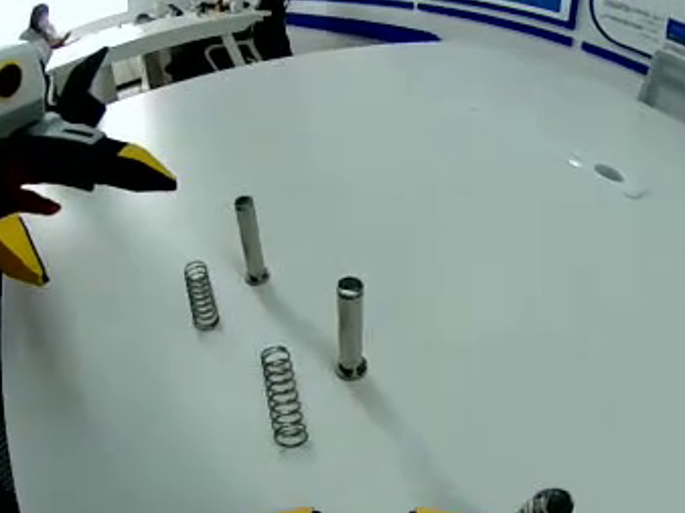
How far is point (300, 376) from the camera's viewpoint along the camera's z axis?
0.704 feet

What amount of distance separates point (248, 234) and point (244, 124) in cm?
31.1

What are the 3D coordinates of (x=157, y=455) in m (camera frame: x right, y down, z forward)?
(-0.091, 0.092, 0.176)

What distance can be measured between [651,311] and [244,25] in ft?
7.461

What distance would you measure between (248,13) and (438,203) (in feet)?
7.160

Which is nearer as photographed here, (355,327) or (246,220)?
(355,327)

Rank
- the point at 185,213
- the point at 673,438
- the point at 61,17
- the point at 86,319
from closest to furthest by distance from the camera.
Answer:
the point at 673,438 < the point at 86,319 < the point at 185,213 < the point at 61,17

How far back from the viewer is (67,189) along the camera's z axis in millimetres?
411

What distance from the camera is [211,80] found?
730 mm

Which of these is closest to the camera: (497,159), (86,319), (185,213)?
(86,319)

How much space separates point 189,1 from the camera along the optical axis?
3.767 meters

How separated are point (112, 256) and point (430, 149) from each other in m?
0.327

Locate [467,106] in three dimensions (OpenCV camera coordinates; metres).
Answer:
(0.175, -0.220, 0.573)

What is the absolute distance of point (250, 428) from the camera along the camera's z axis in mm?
189

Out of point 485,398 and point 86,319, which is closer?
point 485,398

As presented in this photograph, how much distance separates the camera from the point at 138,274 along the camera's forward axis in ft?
0.934

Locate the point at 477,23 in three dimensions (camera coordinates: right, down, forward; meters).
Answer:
(0.811, -1.498, 2.319)

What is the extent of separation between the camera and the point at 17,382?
0.206m

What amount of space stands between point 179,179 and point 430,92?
1.351ft

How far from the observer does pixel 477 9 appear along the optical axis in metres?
2.262

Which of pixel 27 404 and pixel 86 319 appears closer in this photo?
pixel 27 404

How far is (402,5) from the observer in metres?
2.744

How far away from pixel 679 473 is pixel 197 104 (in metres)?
0.696
